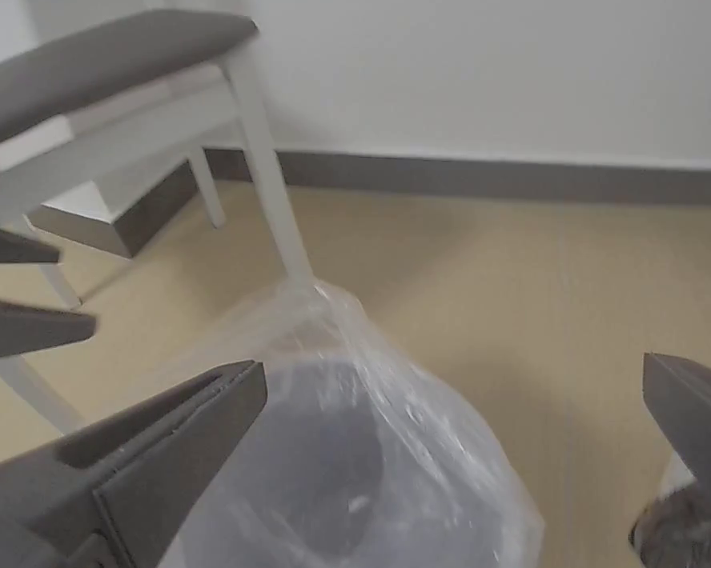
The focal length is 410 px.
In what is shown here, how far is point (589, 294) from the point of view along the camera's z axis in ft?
1.889

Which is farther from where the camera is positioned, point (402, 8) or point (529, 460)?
point (402, 8)

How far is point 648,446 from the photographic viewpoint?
0.414 m

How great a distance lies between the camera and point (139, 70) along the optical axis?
289 millimetres

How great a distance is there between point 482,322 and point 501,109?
35.8cm

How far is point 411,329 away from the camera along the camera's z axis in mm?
613

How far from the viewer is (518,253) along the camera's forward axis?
0.663 metres

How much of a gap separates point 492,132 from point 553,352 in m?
0.388

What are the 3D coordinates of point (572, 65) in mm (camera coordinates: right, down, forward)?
(337, -331, 523)

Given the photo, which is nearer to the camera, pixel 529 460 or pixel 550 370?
pixel 529 460

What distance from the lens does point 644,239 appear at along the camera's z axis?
61.3 cm

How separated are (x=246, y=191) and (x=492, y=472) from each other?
0.838m

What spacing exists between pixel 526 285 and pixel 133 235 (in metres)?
0.749

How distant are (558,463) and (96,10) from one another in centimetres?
93.3

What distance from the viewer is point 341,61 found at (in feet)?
2.168

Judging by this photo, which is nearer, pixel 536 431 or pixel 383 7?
pixel 536 431

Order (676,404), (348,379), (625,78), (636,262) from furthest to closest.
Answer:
(636,262), (625,78), (348,379), (676,404)

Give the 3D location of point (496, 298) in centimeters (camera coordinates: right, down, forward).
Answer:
(20.9, 2.8, 61.4)

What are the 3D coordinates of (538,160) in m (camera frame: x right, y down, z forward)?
(0.327, -0.212, 0.671)

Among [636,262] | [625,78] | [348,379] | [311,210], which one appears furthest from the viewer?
[311,210]

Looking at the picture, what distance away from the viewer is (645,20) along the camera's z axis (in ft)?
1.392

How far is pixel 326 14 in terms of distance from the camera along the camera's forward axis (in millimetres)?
603

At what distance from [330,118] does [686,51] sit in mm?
650
